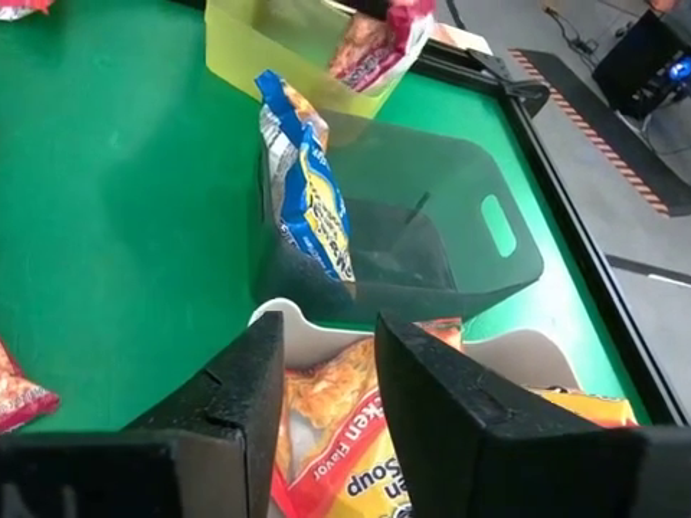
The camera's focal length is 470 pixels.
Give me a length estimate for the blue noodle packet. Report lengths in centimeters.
11.5 cm.
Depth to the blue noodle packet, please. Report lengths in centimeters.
25.9 cm.
